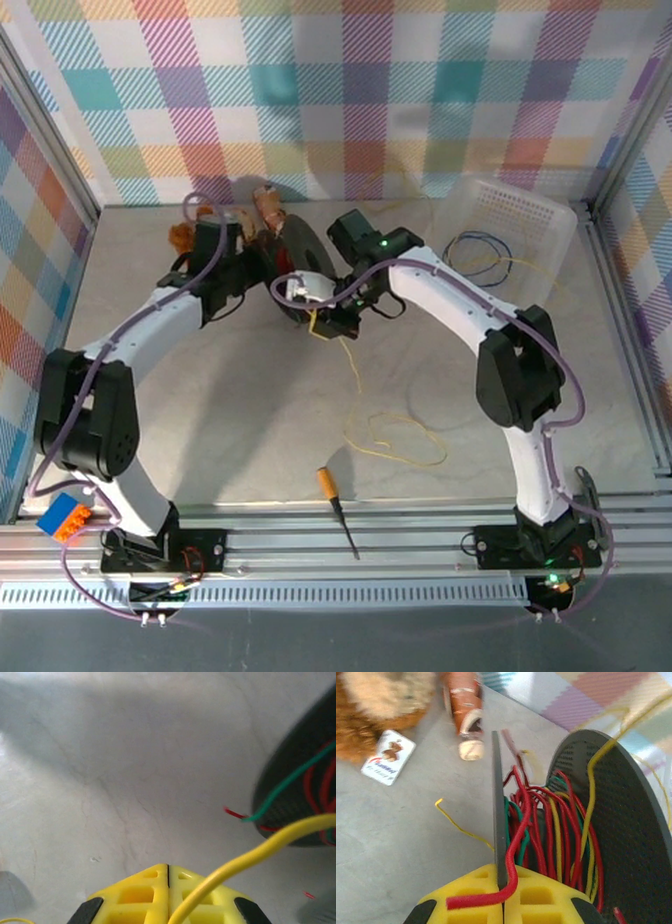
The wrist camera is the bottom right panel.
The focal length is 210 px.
Query: Determine whether the surface at (479, 820) or the surface at (564, 848) is closer to the camera.
Result: The surface at (564, 848).
Query: How far back from the lens is the brown tube at pixel (464, 708) (cm)? Write numbers in words.
Result: Twenty-six centimetres.
Query: Are the camera and the furry toy at pixel (378, 703) separated by more than 7.8 centimetres?
Result: Yes.
Query: How far off is the small card at pixel (387, 765) from whoever took this picture (cm)? Write numbers in words.
Result: Twenty-two centimetres.
